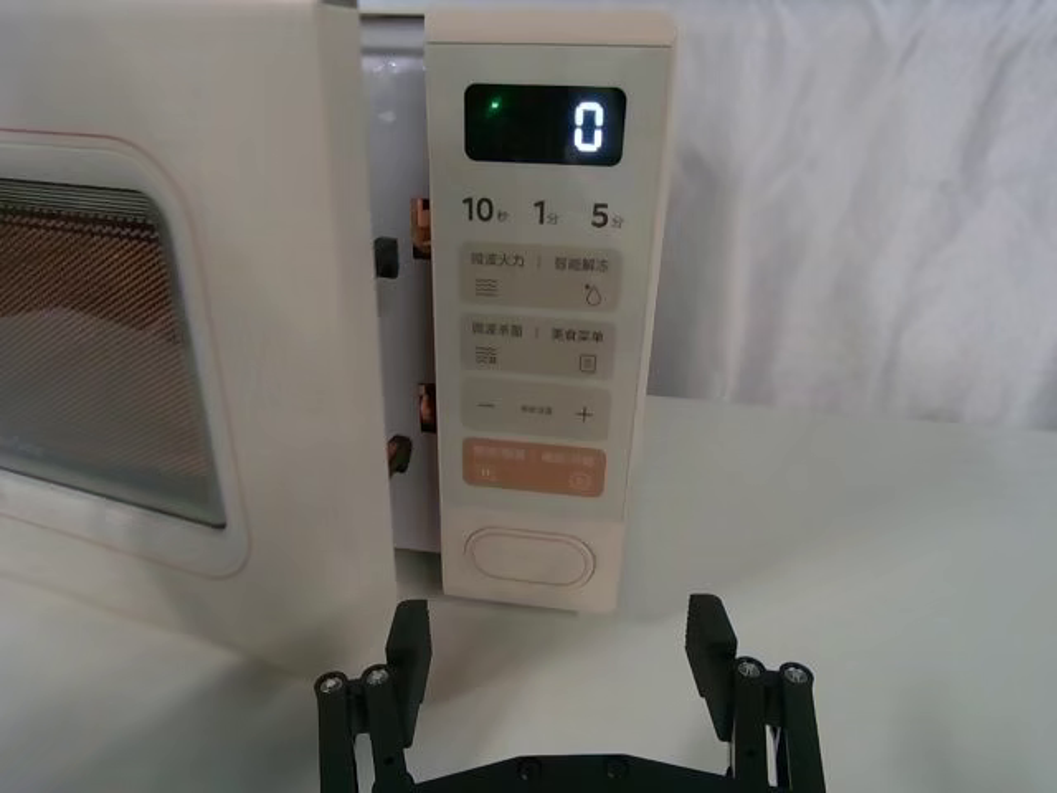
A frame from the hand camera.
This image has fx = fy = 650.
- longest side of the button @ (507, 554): 5.7 centimeters
